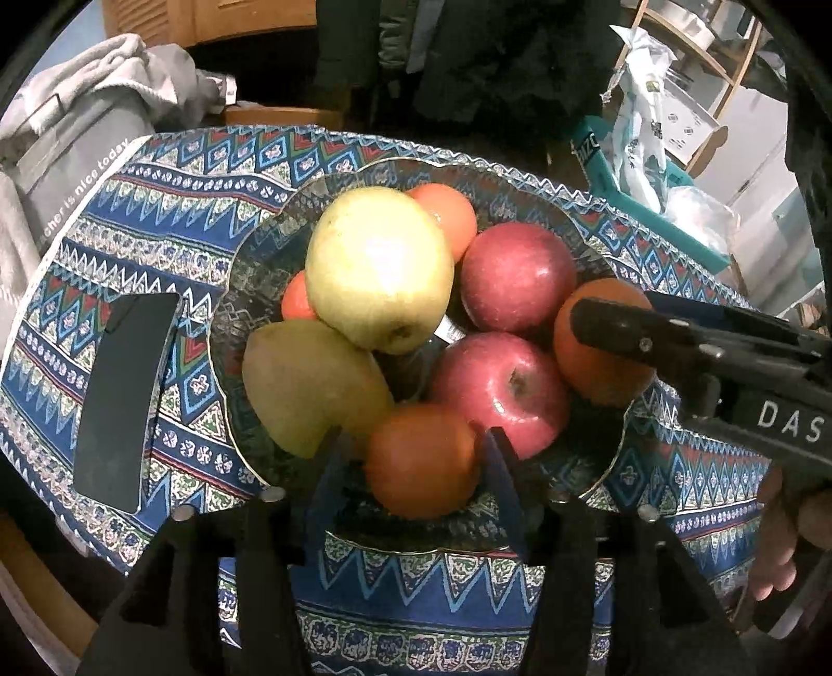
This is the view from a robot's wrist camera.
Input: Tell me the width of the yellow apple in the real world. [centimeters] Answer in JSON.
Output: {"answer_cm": 6.4}
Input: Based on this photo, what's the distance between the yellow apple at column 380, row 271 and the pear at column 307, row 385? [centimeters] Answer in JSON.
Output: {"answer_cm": 5.2}
